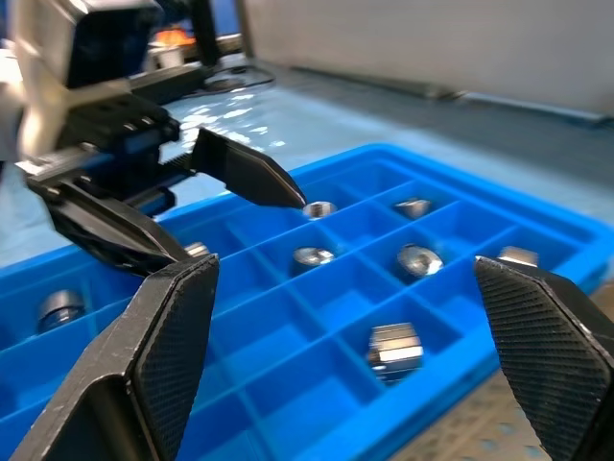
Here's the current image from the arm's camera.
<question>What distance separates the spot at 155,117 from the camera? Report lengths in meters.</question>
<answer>Looking through the camera, the spot at 155,117 is about 0.201 meters away.</answer>
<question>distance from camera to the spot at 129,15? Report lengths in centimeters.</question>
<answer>The camera is separated from the spot at 129,15 by 16.3 centimeters.</answer>
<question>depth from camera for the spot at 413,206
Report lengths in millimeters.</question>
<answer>The range from the camera to the spot at 413,206 is 308 millimeters.</answer>
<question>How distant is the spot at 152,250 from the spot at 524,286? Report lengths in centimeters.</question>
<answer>Straight-line distance, the spot at 524,286 to the spot at 152,250: 12.7 centimeters.</answer>
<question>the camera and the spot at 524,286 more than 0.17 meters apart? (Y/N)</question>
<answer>N</answer>
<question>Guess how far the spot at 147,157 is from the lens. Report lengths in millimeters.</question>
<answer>The z-distance from the camera to the spot at 147,157 is 207 millimeters.</answer>
